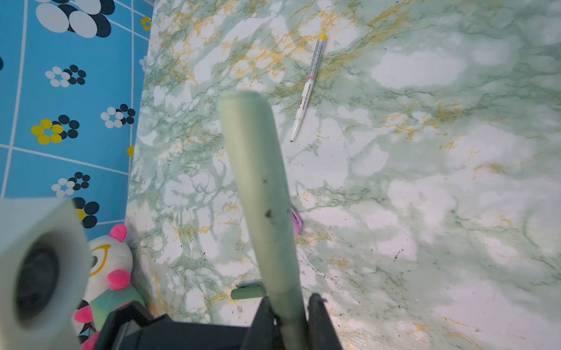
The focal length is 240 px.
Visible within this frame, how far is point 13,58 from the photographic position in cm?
44.3

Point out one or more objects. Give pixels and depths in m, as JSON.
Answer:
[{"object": "white-yellow pen", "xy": [308, 88], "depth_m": 0.300}]

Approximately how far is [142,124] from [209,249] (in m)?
0.326

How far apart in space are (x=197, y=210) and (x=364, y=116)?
29.7 cm

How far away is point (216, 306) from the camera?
1.216ft

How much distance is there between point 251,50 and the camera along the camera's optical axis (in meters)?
0.370

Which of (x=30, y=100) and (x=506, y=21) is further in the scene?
(x=30, y=100)

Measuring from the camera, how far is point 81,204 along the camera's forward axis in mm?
547

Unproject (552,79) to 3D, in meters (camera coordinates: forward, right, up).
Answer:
(0.184, 0.217, 0.072)

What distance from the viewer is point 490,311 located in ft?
0.643

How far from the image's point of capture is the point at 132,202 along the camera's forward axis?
1.759ft

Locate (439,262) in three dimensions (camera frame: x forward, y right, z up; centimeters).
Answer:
(21.8, 14.5, -7.5)

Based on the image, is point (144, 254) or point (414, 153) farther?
point (144, 254)

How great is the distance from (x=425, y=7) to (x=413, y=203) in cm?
18.8

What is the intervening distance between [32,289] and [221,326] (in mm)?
68

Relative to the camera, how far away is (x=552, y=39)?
185 millimetres

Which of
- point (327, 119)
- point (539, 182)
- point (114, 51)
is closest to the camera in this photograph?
point (539, 182)

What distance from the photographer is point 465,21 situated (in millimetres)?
219
